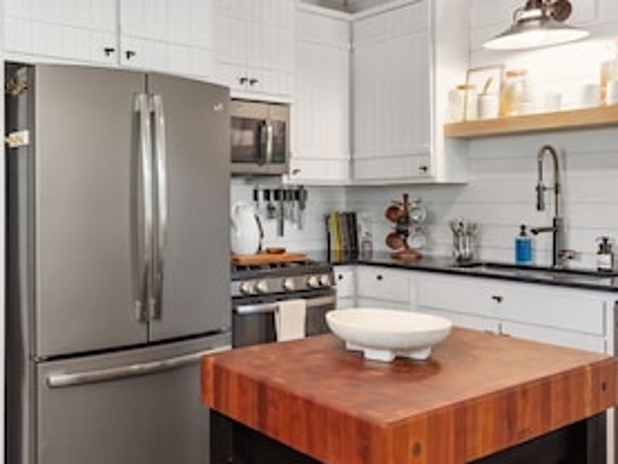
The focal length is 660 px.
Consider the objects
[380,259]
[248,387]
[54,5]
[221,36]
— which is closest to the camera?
[248,387]

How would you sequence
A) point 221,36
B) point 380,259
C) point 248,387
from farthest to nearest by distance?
point 380,259
point 221,36
point 248,387

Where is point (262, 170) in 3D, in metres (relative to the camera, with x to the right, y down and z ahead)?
(-0.28, -0.35, 3.70)

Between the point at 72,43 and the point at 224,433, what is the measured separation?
1.75 m

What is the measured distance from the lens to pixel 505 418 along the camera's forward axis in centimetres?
153

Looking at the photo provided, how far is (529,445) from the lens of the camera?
1685 mm

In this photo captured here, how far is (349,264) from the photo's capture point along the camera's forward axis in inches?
157

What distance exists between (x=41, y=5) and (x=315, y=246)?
8.67 ft

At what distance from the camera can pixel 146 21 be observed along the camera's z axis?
283 centimetres

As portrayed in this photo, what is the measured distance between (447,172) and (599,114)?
884 mm

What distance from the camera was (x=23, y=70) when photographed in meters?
2.38

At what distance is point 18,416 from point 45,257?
0.65 meters

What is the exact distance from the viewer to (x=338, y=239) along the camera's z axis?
4668 mm

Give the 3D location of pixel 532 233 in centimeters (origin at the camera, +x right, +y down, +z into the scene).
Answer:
(119, 0, 397)

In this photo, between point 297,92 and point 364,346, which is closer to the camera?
point 364,346

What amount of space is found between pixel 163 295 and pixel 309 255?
191cm

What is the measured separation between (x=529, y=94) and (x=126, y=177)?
2.34m

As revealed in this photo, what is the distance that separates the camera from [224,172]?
9.87ft

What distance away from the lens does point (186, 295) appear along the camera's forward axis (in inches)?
113

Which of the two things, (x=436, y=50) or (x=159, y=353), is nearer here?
(x=159, y=353)

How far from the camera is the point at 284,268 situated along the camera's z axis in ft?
11.6

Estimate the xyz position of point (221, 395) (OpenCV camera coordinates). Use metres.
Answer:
(-0.23, 0.41, 1.66)

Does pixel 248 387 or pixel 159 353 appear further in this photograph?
pixel 159 353
